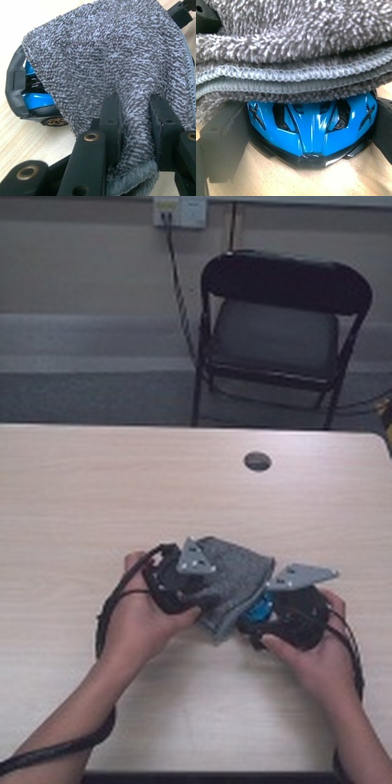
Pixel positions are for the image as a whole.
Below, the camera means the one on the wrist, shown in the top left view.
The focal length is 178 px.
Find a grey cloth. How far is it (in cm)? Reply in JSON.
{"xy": [113, 64], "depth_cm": 10.6}
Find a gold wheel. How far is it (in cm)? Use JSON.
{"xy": [54, 121], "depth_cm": 13.7}
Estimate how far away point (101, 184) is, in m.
0.049
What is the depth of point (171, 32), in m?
0.105
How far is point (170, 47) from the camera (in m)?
0.101
